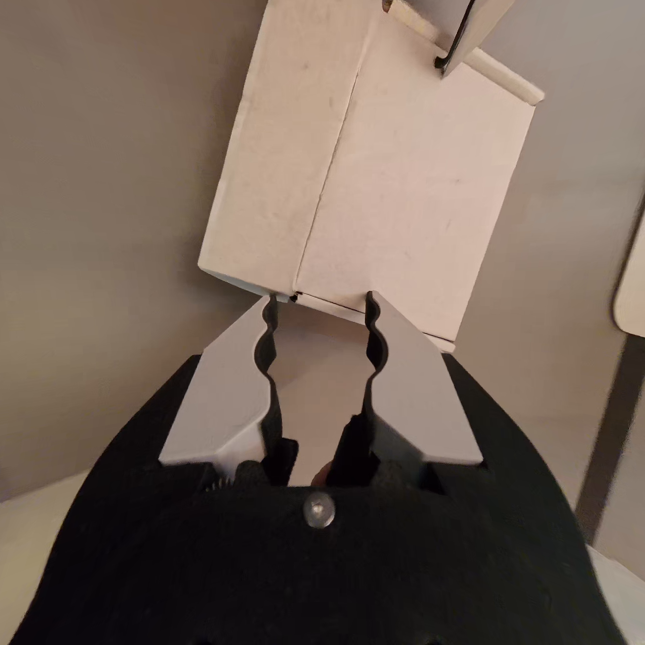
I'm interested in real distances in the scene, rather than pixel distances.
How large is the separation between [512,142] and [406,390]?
0.17 m

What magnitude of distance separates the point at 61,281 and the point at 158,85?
0.420ft

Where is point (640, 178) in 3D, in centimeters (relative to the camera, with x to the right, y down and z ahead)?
(29.4, -13.3, 25.0)

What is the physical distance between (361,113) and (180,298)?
0.491 ft

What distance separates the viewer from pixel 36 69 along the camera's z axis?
14.3 centimetres

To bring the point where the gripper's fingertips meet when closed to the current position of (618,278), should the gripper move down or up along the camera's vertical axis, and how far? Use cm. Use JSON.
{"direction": "up", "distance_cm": 2.8}

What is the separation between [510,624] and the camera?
38 millimetres

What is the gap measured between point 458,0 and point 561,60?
10.0cm

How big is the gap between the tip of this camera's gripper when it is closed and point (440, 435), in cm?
10.0

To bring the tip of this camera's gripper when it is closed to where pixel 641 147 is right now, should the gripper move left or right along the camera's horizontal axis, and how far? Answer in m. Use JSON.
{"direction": "right", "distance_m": 0.288}

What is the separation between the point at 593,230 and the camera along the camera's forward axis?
0.809 ft

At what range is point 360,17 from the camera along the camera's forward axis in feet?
0.43

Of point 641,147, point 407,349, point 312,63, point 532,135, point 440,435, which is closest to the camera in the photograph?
point 440,435

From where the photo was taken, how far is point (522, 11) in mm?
201

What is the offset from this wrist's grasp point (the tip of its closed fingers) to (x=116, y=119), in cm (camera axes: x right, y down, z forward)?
(-11.8, -10.1, 0.2)

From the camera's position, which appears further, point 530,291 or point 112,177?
point 530,291

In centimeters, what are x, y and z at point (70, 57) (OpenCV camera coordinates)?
(-13.6, -14.3, 14.6)

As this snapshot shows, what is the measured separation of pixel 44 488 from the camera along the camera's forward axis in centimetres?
17.4

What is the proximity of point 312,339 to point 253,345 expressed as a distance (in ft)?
0.35

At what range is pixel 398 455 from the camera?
0.07 meters

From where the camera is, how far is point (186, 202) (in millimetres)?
169

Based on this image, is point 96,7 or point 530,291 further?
point 530,291

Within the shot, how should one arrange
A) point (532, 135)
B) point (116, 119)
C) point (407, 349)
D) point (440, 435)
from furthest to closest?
point (532, 135) > point (116, 119) > point (407, 349) > point (440, 435)

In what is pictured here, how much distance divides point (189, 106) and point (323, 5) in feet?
0.29

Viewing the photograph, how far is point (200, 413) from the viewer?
0.07 m

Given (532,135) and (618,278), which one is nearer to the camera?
(532,135)

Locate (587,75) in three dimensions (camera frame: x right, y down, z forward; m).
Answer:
(0.217, -0.203, 0.221)
